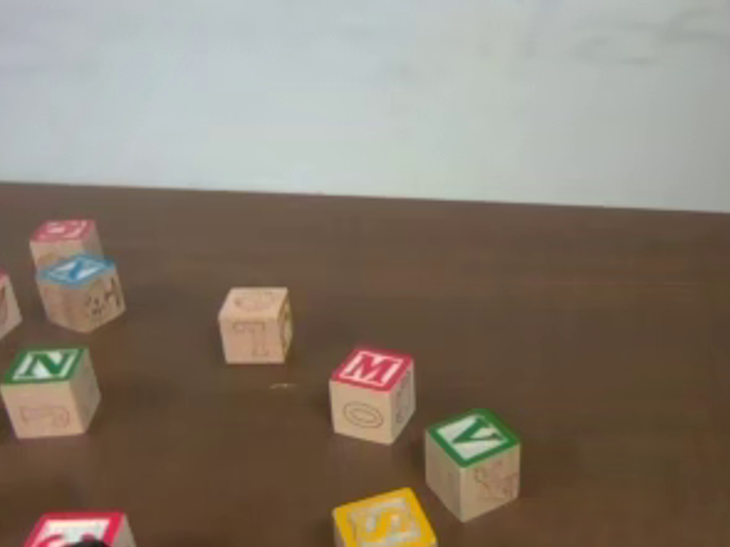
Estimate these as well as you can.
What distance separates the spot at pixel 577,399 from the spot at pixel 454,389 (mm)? 63 mm
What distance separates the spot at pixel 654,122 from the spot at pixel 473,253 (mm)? 169 mm
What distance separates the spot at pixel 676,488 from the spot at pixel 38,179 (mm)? 553 mm
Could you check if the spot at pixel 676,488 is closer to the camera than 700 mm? yes
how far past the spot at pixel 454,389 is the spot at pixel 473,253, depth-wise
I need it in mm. 137 mm
